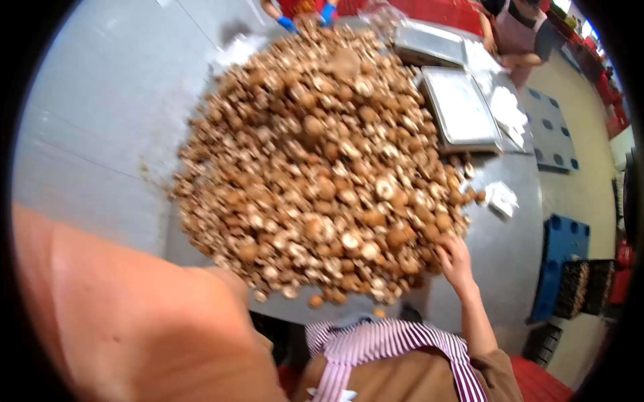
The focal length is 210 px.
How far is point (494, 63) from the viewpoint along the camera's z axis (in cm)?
60.6

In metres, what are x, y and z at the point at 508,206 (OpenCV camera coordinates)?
(0.649, 0.021, 0.518)

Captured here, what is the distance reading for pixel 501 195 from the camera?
0.532 meters

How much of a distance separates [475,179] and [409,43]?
63.6 cm

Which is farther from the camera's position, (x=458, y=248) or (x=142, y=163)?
(x=142, y=163)

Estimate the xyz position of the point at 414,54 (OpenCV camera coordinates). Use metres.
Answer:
(0.374, -0.627, 0.655)

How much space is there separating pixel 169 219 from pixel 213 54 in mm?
980

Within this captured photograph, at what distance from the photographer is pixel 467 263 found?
37.4 cm

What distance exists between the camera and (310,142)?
2.103 feet

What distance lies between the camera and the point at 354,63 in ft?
2.005

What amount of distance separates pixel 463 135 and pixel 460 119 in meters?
0.062

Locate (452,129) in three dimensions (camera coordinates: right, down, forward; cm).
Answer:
(40.9, -23.0, 55.2)

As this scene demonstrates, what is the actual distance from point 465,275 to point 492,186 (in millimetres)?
415

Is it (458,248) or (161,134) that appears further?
(161,134)

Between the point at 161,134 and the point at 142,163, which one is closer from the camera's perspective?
the point at 142,163

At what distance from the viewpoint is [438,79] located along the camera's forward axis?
578 millimetres

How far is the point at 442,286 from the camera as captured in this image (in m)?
0.556

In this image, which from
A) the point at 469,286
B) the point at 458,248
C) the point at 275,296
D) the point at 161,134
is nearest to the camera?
the point at 469,286

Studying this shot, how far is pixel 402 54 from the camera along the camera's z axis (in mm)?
669

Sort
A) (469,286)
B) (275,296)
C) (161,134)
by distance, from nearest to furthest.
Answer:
(469,286) → (275,296) → (161,134)

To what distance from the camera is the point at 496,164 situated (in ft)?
1.933

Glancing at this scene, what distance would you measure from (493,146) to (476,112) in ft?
0.494

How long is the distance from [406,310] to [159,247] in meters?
1.152
